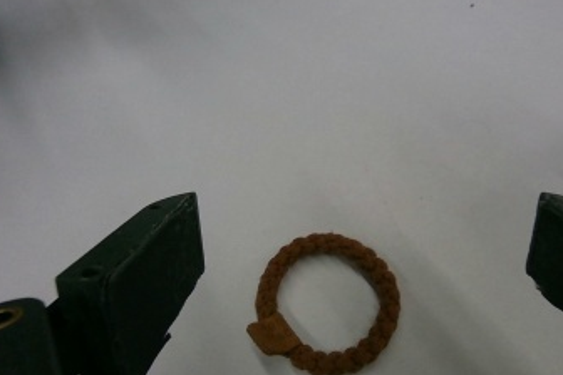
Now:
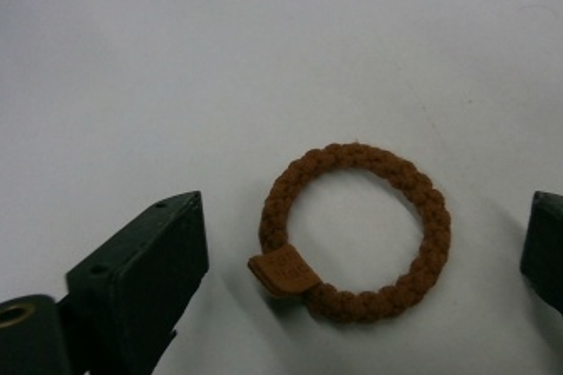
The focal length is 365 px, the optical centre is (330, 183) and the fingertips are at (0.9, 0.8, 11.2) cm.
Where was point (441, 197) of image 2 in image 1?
[393, 278]
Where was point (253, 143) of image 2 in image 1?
[252, 229]
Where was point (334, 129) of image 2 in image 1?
[315, 220]
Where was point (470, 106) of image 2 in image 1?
[421, 202]
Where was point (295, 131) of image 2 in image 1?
[285, 219]
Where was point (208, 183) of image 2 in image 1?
[216, 258]
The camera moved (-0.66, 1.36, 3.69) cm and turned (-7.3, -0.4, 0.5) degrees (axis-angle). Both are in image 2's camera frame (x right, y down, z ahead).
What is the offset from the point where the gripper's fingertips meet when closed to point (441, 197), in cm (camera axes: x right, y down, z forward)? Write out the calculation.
Match in image 1: (393, 278)
Lens distortion: small
Corrected for the turn = (393, 278) rotated by (7.3, 0.4, -0.5) degrees = (395, 229)
Parallax in x = 395 − 441 = -46 px
Pixels from centre = 395 − 330 = 65 px
Depth = (focal length × move right − pixels from centre × move ahead) / parallax = (365 × (-0.66) − 65 × 3.69) / (-46) = (-240.9 − 239.85) / (-46) = -480.75 / (-46) = 10.5 cm
Right of the camera = (x − centre x) × depth / focal length = (441 − 330) × 10.5 / 365 = 3.2 cm
Down from the camera = (y − centre y) × depth / focal length = (197 − 183) × 10.5 / 365 = 0.4 cm
From the fingertips = (right, down, depth) − fingertips = (3.2, 0.4, 10.5) − (0.9, 0.8, 11.2) = (2.3, -0.4, -0.7) cm
Would the fingertips close on that exact spot? maybe
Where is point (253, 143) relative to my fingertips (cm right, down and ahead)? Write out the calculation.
Match in image 1: (252, 229)
Lens distortion: small
Corrected for the turn = (252, 229) rotated by (7.3, 0.4, -0.5) degrees = (255, 183)
Parallax in y = 183 − 143 = 40 px
Pixels from centre = 183 − 183 = 0 px
Depth = (focal length × move down − pixels from centre × move ahead) / parallax = (365 × 1.36 − 0 × 3.69) / 40 = (496.4 − 0) / 40 = 496.4 / 40 = 12.4 cm
Right of the camera = (x − centre x) × depth / focal length = (253 − 330) × 12.4 / 365 = -2.6 cm
Down from the camera = (y − centre y) × depth / focal length = (143 − 183) × 12.4 / 365 = -1.4 cm
From the fingertips = (right, down, depth) − fingertips = (-2.6, -1.4, 12.4) − (0.9, 0.8, 11.2) = (-3.5, -2.2, 1.2) cm
Would the fingertips close on that exact spot? no
